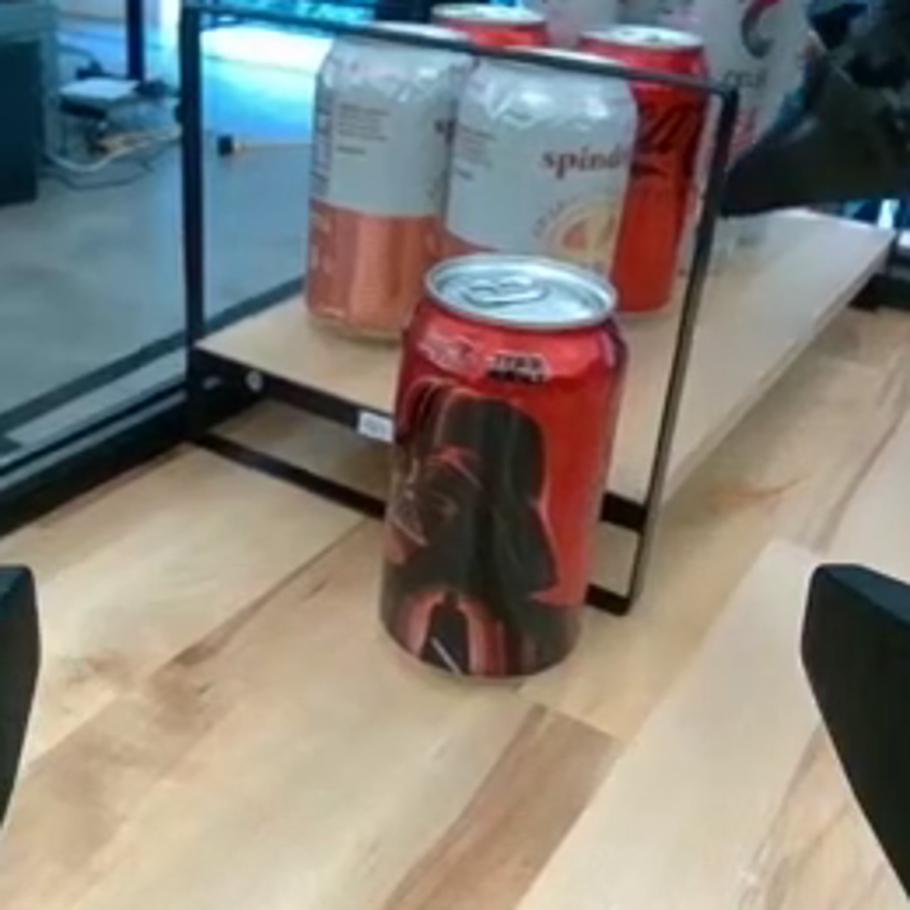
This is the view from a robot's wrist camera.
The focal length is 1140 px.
What is the true length of the dark red can at pixel (502,463), not its size in pixels (cm)?
Answer: ~12.6 centimeters
Give me the width of the dark red can at pixel (502,463), please. Measure in cm.
Answer: ~5.8 centimeters
What's the camera depth reading for the dark red can at pixel (502,463) (cm)?
Answer: ~30.6 centimeters
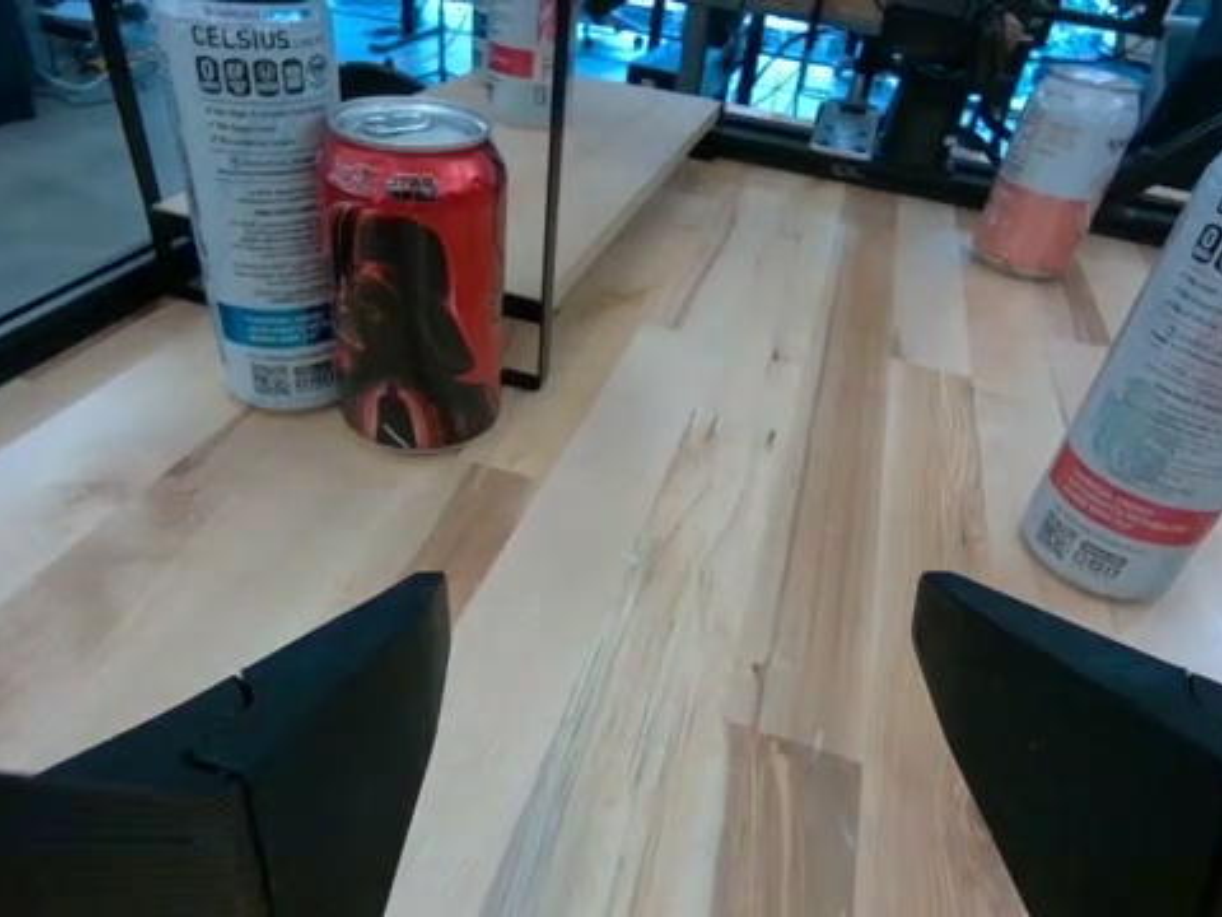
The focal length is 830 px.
What is the true length of the red can at pixel (411,268), not its size in pixels (cm)?
Answer: ~13.1 centimeters
Give me the width of the red can at pixel (411,268), please. Measure in cm.
Answer: ~5.9 centimeters
What's the camera depth reading for the red can at pixel (411,268) (cm)?
Answer: ~28.1 centimeters
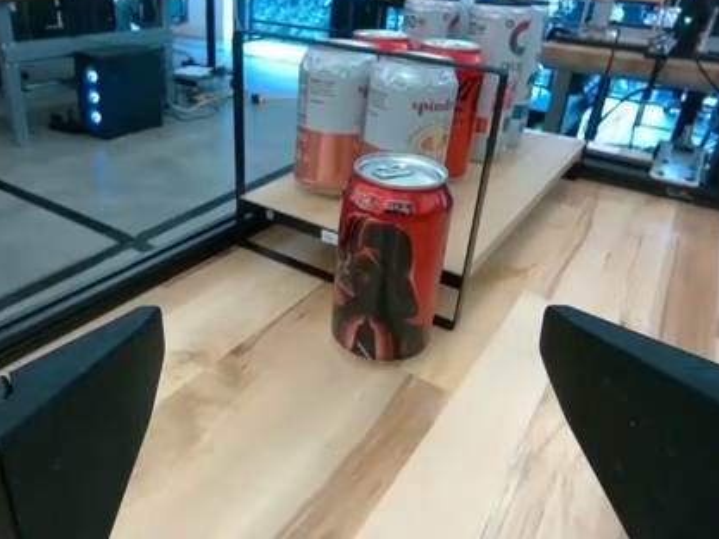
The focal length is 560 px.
What's the camera depth reading for the red can at pixel (392,257) (cm)?
Answer: ~31.3 centimeters
